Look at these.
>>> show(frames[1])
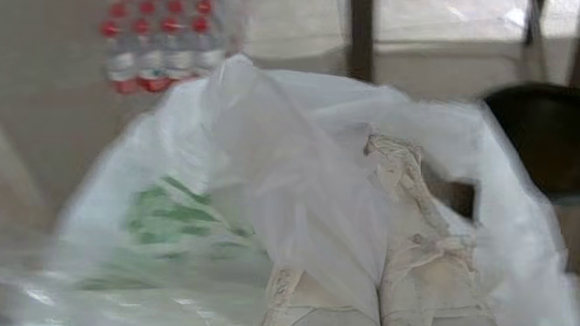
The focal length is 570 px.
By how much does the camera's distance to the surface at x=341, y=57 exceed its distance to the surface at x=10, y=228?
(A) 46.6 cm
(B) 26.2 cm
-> B
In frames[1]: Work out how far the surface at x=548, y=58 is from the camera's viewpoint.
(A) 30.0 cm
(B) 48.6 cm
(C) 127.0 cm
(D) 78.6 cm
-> C
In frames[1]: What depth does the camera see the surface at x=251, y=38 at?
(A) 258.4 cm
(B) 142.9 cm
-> B
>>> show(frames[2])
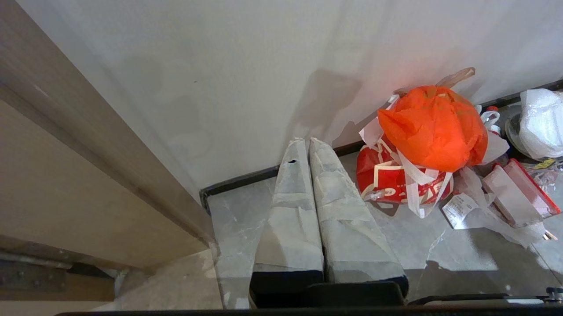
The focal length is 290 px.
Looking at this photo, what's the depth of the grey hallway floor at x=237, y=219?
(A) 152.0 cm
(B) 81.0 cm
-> B
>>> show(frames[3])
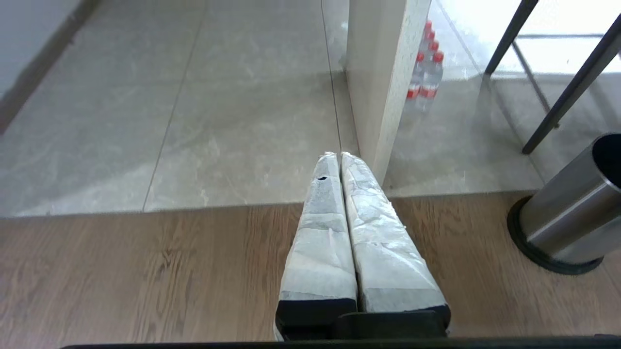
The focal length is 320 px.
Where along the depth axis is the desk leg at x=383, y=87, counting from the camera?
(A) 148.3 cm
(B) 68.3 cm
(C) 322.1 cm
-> B
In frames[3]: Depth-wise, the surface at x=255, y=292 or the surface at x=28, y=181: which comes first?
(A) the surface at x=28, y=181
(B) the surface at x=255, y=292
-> B
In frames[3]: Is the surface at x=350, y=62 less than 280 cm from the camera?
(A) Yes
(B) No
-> A
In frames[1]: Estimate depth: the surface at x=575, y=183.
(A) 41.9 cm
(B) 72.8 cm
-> B
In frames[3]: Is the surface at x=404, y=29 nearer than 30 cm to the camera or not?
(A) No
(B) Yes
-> A
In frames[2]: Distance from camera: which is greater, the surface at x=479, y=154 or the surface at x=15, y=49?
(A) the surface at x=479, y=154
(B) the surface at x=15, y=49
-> A
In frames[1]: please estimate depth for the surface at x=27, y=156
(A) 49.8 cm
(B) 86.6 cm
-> B
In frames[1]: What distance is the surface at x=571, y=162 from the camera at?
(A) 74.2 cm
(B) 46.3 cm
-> A
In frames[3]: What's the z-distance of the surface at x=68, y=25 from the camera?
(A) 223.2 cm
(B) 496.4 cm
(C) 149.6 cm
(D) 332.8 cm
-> C
